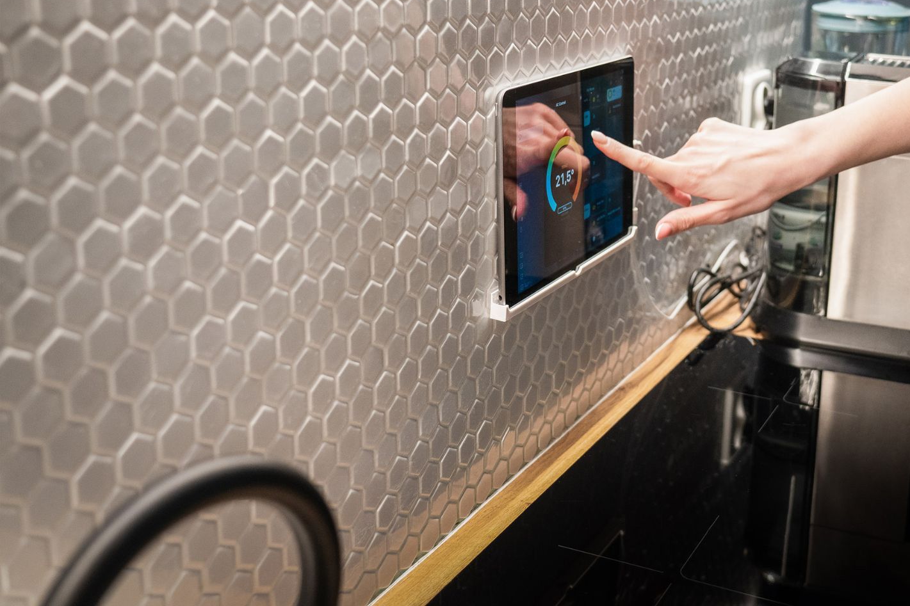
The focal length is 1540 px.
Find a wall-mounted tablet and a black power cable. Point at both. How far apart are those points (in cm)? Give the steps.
Wall-mounted tablet: at (561, 175), depth ≈ 121.7 cm
Black power cable: at (729, 282), depth ≈ 156.2 cm
Offset across the image ≈ 19.0 cm
Depth offset = 156.2 - 121.7 = 34.5 cm
Straight-line distance = sqrt(offset across the image^2 + depth offset^2) = sqrt(19.0^2 + 34.5^2) = 39.4 cm
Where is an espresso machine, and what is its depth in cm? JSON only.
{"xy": [895, 237], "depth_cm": 145.0}
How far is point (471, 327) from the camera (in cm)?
115.1
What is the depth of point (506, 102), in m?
1.138
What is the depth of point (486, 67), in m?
1.130
